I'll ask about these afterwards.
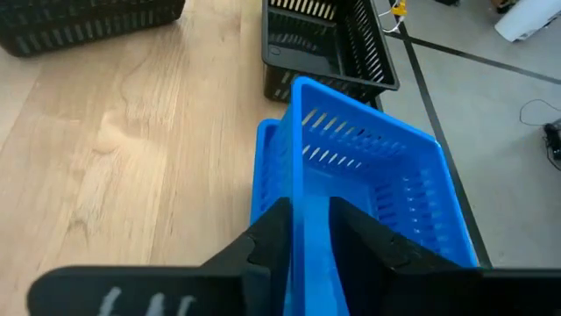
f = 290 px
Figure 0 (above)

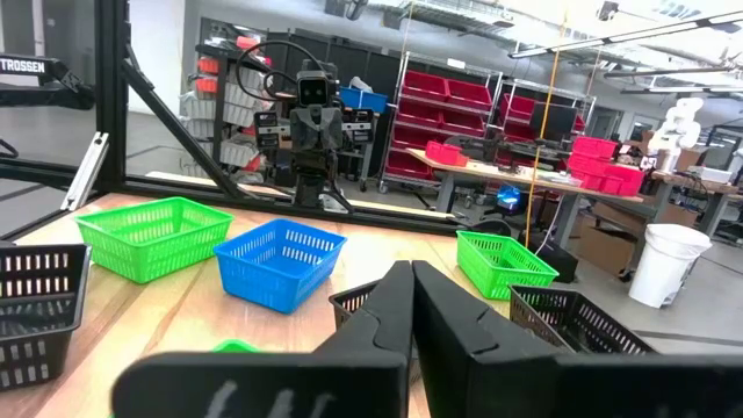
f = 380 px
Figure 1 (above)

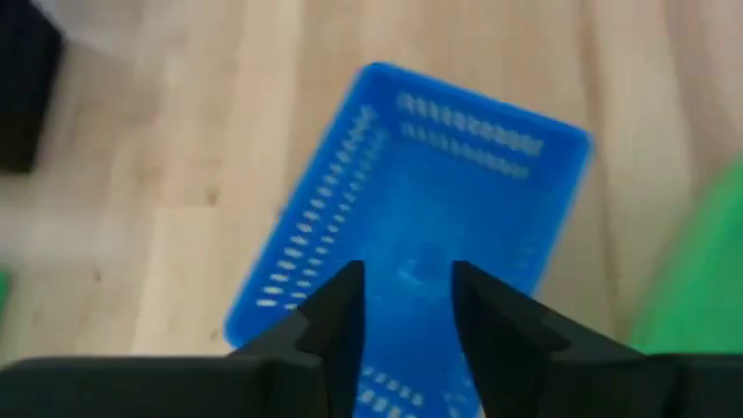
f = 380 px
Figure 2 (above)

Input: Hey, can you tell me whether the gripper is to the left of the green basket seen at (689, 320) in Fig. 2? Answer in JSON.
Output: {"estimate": true}
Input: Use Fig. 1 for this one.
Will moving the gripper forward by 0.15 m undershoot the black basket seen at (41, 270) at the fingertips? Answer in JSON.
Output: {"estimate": true}
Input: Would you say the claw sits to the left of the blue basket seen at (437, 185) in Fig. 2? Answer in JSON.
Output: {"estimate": true}
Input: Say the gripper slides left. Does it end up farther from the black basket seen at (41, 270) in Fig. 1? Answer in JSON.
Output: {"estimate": false}
